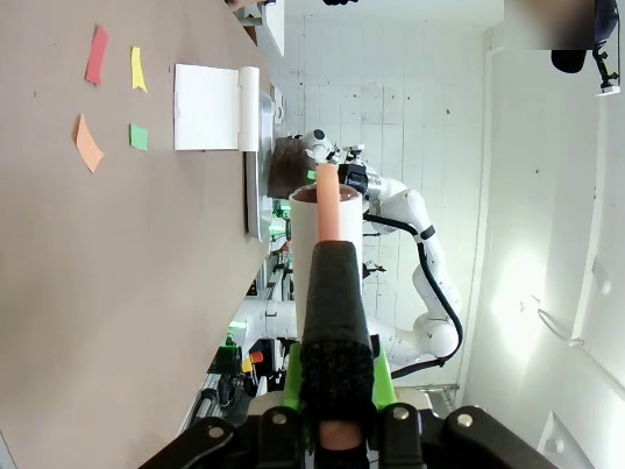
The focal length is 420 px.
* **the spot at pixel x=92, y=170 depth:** 28.9 cm
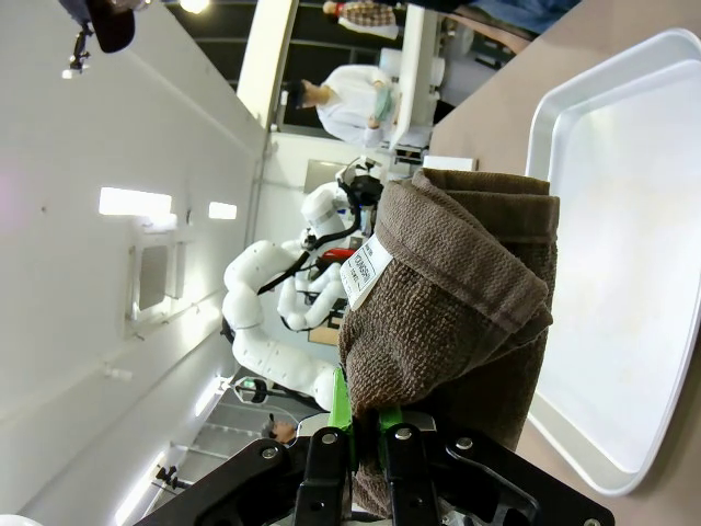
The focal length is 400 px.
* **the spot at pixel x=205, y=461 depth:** 378.6 cm
